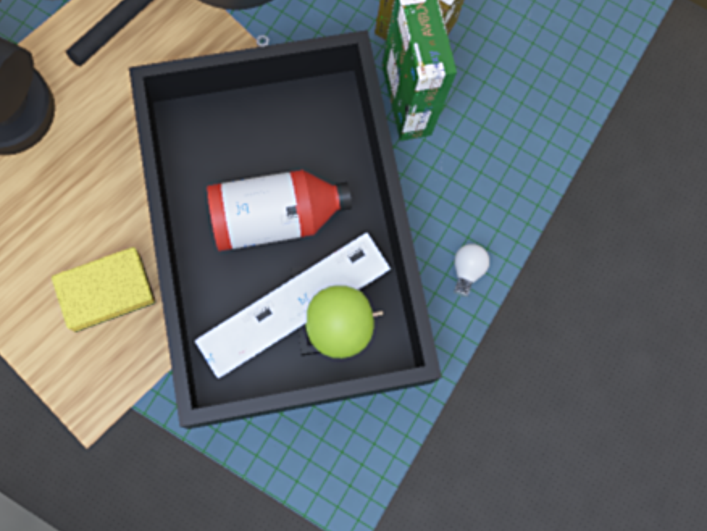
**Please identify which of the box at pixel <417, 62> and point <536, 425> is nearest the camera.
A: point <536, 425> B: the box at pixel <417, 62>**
B

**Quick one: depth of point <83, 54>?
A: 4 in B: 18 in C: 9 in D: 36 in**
D

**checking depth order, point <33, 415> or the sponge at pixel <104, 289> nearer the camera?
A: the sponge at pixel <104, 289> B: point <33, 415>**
A

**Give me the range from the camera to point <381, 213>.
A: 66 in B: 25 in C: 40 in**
C

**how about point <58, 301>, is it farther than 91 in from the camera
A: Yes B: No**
B

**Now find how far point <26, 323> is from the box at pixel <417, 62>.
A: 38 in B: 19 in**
B

